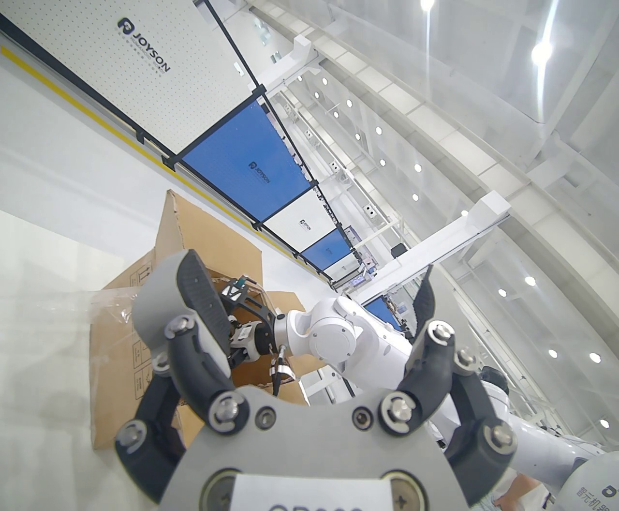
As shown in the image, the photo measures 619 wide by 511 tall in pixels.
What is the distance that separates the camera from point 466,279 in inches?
338.75

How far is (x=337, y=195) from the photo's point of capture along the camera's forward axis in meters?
8.898

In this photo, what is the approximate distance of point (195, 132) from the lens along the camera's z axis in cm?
214.0

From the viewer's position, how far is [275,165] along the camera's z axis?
2843 mm

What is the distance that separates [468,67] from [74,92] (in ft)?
30.394

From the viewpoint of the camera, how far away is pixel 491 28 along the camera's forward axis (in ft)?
17.115

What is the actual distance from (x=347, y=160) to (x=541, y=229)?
689.6 cm

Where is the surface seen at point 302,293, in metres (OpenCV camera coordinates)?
(-0.203, 0.615, 3.776)

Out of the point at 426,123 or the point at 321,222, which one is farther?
the point at 426,123

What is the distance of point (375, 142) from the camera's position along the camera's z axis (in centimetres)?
972.6

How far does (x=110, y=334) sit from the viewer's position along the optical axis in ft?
1.059

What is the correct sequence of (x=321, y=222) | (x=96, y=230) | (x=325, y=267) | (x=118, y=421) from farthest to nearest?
(x=325, y=267), (x=321, y=222), (x=96, y=230), (x=118, y=421)

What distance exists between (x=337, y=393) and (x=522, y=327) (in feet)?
28.776

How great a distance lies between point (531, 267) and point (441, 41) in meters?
7.572

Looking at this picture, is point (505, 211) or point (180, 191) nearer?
point (180, 191)

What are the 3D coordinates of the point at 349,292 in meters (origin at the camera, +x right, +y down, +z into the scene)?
(1.192, 1.219, 7.792)

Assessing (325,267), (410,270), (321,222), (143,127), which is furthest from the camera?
(410,270)

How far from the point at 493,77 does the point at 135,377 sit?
376.03 inches

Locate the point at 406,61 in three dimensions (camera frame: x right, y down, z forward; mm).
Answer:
(3256, -6900, 7811)

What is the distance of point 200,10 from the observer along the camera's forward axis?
5.099 ft

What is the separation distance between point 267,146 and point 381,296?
6.447m

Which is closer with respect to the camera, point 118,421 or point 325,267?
point 118,421

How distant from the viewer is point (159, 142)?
205.0 centimetres
